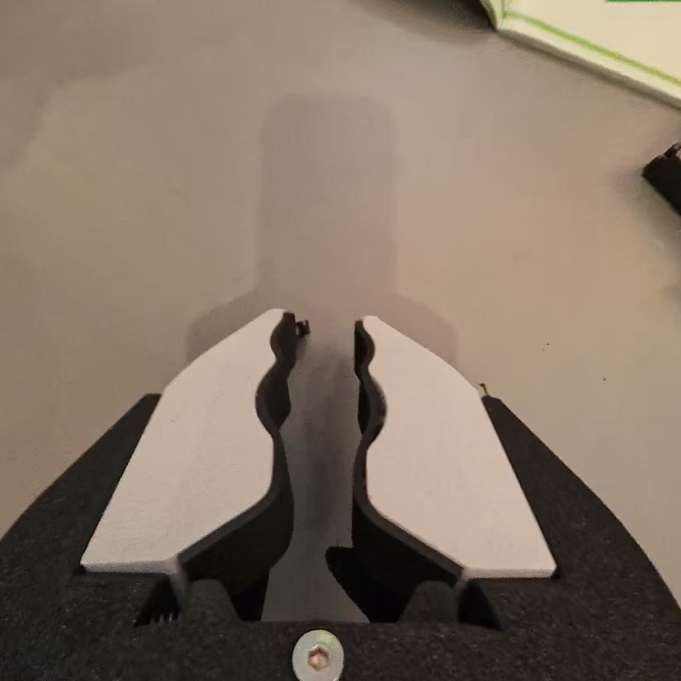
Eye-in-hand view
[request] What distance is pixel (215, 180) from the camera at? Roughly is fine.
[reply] 16 centimetres
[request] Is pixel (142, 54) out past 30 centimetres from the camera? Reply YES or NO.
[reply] NO
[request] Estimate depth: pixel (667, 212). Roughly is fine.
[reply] 17 centimetres
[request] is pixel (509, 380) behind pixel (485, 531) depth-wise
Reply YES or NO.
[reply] YES
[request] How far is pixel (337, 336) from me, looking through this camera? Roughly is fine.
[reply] 16 centimetres
